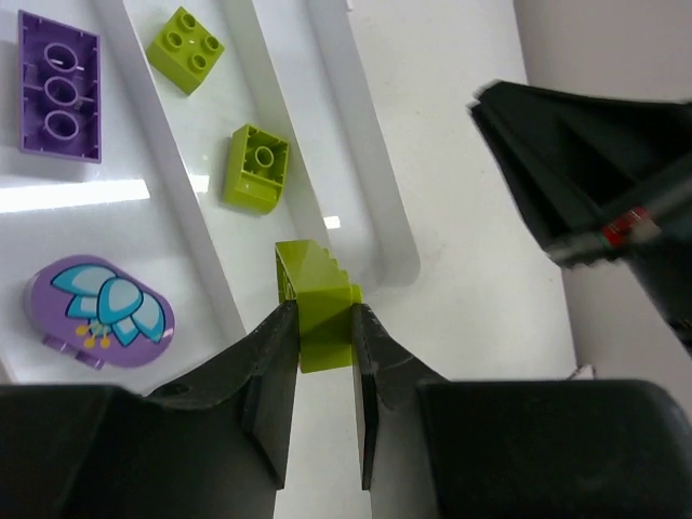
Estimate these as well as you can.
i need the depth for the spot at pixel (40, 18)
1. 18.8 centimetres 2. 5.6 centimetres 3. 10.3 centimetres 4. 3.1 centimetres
1
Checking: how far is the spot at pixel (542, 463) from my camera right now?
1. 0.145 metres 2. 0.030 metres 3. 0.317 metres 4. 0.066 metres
2
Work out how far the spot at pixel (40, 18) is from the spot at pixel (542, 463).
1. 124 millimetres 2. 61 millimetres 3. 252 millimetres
3
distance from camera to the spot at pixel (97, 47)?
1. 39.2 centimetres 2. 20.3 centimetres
2
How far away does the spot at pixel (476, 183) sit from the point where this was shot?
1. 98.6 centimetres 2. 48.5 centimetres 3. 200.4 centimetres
2
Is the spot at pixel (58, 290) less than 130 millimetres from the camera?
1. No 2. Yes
1
